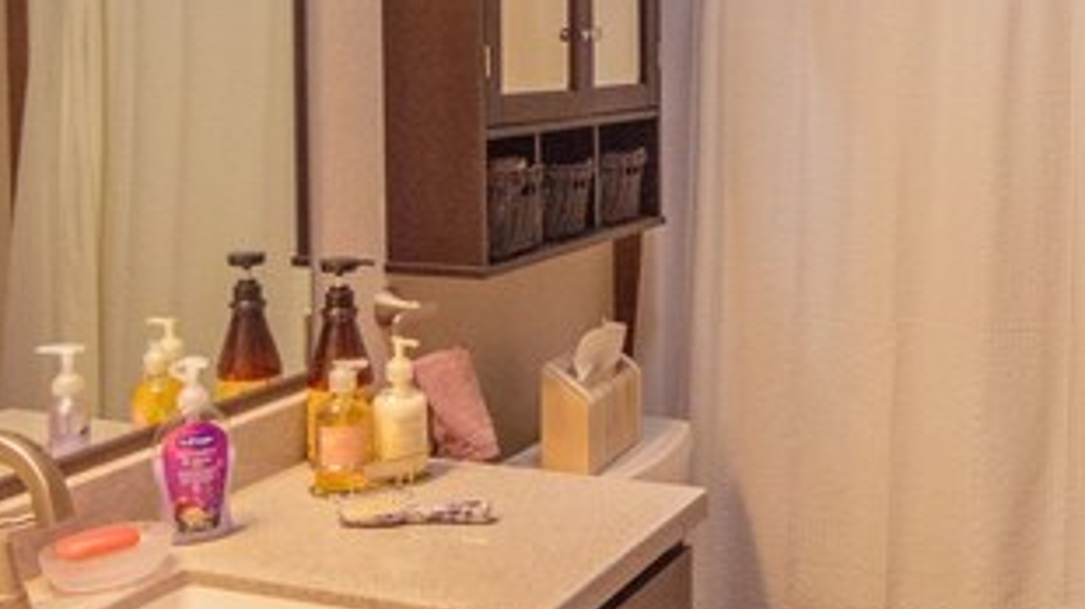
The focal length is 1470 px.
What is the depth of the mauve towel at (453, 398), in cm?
205.1
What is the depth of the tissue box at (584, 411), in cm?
228.9
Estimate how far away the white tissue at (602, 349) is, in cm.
236.9
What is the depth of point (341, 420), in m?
1.799
